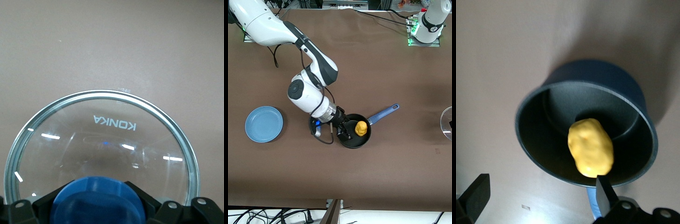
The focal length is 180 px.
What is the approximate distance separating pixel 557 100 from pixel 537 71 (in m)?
0.053

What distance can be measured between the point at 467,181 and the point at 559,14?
0.586m

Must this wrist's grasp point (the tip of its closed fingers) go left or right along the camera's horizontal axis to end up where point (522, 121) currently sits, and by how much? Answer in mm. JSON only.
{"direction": "left", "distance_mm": 37}

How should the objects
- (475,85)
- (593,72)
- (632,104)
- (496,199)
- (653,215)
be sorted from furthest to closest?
(496,199) > (475,85) > (593,72) > (632,104) > (653,215)

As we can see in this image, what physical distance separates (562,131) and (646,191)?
0.201 m

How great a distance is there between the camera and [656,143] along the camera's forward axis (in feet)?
0.630

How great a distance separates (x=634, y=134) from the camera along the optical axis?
0.862 feet

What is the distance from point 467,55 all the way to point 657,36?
0.923 ft

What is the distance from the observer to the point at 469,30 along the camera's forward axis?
0.263 m

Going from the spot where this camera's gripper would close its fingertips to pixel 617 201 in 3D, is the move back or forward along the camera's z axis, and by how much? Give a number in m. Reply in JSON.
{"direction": "back", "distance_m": 0.051}

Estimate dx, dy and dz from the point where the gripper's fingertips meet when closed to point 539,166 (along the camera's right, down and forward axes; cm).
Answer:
(-2.0, 1.9, 9.5)

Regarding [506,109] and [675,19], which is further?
[506,109]

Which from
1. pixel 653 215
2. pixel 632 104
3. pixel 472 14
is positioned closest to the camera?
pixel 653 215

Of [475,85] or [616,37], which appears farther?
[475,85]

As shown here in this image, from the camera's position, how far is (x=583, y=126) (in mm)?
249

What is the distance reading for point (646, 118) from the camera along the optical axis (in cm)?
17.6

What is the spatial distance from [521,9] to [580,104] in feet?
0.492

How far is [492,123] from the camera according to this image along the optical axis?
1.210 feet

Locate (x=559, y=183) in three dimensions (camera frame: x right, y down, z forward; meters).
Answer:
(-0.020, 0.166, 0.418)

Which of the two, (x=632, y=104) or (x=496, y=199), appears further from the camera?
(x=496, y=199)

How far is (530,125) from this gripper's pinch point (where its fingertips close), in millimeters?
107

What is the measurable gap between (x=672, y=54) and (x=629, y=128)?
0.111 meters

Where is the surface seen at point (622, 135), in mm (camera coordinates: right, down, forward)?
(83, 35, 279)

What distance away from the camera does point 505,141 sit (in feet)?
1.273

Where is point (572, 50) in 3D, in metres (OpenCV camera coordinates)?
(0.006, -0.082, 0.240)

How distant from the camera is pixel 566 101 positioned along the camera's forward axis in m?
0.276

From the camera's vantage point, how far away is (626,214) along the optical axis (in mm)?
99
